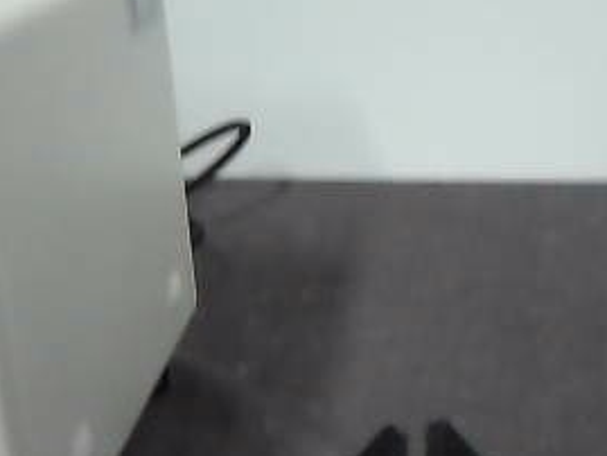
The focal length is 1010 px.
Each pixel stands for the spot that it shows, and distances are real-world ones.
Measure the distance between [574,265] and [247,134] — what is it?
25.0 centimetres

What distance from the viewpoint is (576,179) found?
2.360 feet

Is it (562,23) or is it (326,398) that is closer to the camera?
(326,398)

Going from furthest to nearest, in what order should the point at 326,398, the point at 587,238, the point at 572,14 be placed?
the point at 572,14 > the point at 587,238 > the point at 326,398

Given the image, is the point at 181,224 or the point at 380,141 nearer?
the point at 181,224

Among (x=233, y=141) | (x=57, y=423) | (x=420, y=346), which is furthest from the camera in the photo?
(x=233, y=141)

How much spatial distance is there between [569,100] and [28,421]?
491 mm

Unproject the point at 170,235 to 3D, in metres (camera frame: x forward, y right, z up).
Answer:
(0.464, -0.059, -0.003)

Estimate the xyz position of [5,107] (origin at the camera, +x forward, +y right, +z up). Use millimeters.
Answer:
(296, -83, 34)

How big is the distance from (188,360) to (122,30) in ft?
0.620

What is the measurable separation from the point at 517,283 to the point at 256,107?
0.250 metres

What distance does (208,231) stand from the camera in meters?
0.674

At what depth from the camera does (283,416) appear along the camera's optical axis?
46.5 cm

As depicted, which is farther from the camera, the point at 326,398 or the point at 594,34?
the point at 594,34

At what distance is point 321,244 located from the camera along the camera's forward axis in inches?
25.40

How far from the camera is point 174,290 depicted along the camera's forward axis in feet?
1.551

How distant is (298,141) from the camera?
738mm

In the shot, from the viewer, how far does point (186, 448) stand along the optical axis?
1.465 ft

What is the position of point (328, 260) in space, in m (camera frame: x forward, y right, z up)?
(0.622, 0.015, -0.020)

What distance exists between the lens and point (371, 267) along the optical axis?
1.997 feet

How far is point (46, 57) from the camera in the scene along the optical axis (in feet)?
1.065

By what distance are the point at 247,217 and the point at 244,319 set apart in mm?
148

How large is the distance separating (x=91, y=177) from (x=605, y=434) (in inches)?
9.56
